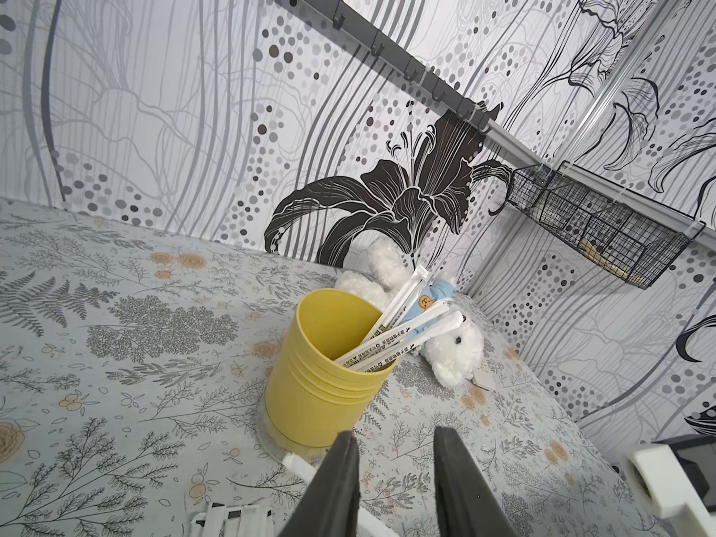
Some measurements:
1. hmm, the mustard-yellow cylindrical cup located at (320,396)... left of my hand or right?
left
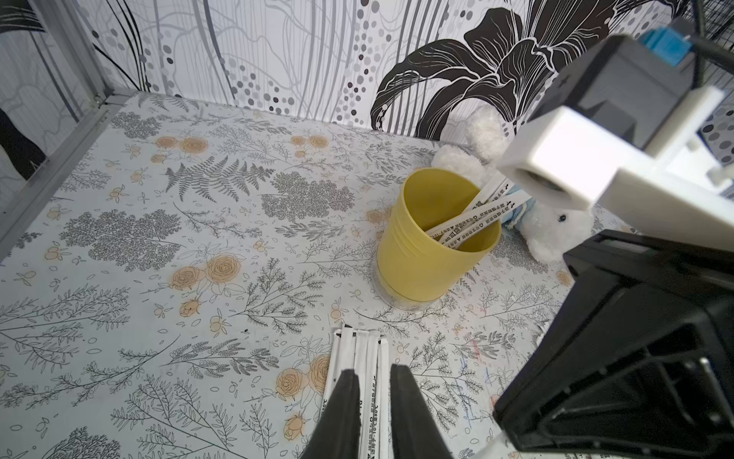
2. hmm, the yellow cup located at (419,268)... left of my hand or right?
right
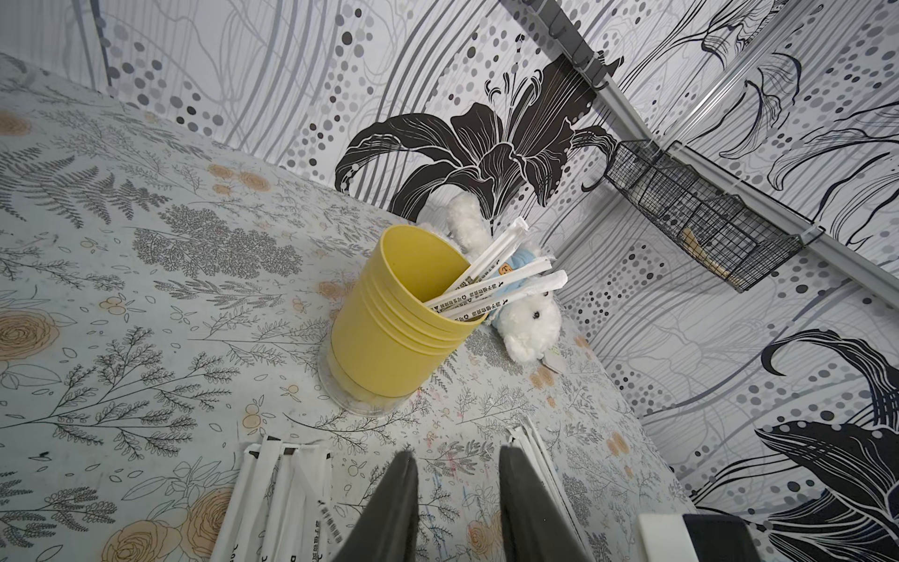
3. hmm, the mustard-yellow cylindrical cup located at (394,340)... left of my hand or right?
left
